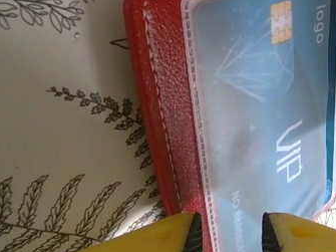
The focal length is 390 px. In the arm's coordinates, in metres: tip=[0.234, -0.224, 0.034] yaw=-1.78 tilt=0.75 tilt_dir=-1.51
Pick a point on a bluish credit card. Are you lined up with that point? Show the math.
Bluish credit card: pixel (273, 107)
Spot straight below the gripper: (201, 209)
Offset right in the image ≈ 0.026 m
Offset up in the image ≈ 0.023 m
Image right, in the arm's axes = (cos(yaw), sin(yaw)) = (cos(-1.78), sin(-1.78)) = (-0.208, -0.978)
Image up, in the arm's axes = (-sin(yaw), cos(yaw)) = (0.978, -0.208)
Move = offset right × image right + offset up × image up = 0.026 × (-0.208, -0.978) + 0.023 × (0.978, -0.208) = (0.017, -0.030) m
New position = tip + move = (0.234, -0.224) + (0.017, -0.030) = (0.251, -0.254) m
Length of the move = √(0.017² + (-0.030)²) = 0.034 m
Lined up (within 0.02 m)? 0.034 ≥ 0.02, so no
